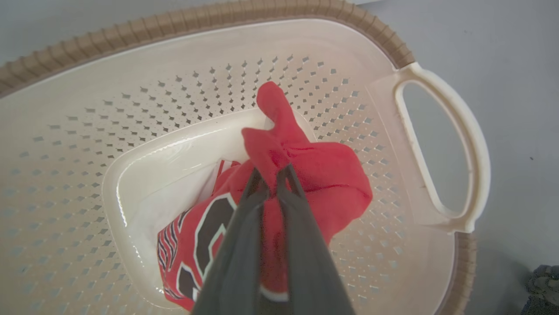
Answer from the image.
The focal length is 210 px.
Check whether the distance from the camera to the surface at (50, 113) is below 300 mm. yes
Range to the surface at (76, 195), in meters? Approximately 0.175 m.
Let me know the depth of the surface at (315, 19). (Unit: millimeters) Somewhere near 141 mm.
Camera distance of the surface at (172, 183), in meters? Around 0.253 m.
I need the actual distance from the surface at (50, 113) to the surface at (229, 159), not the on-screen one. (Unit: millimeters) About 158 mm, straight-line.
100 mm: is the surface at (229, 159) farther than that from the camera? yes
